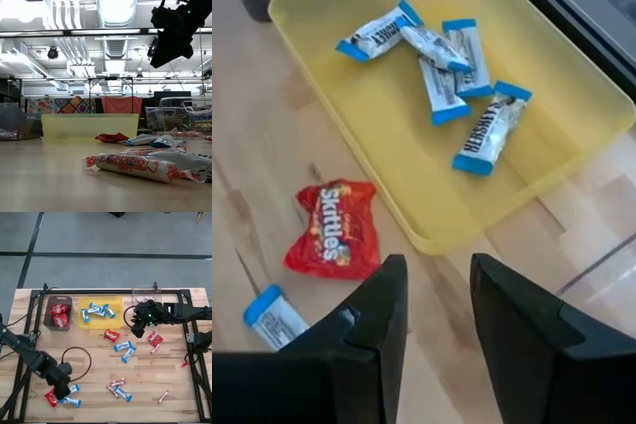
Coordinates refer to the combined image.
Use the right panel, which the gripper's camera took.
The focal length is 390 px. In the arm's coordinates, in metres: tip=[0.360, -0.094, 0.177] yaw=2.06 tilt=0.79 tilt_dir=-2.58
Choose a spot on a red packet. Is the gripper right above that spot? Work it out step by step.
Red packet: at (331, 230)
Going straight down, the gripper lands at: (443, 341)
Error right in the image ≈ -0.082 m
Error up in the image ≈ 0.078 m
Image right, in the arm's axes = (cos(yaw), sin(yaw)) = (cos(2.06), sin(2.06)) = (-0.470, 0.883)
Image up, in the arm's axes = (-sin(yaw), cos(yaw)) = (-0.883, -0.470)
Move = error right * image right + error up * image up = -0.082 * (-0.470, 0.883) + 0.078 * (-0.883, -0.470) = (-0.030, -0.109) m
Target = tip + move = (0.360, -0.094) + (-0.030, -0.109) = (0.330, -0.203) m
Distance to move = sqrt((-0.030)^2 + (-0.109)^2) = 0.113 m
Lined up (within 0.02 m)? 0.113 >= 0.02, so no
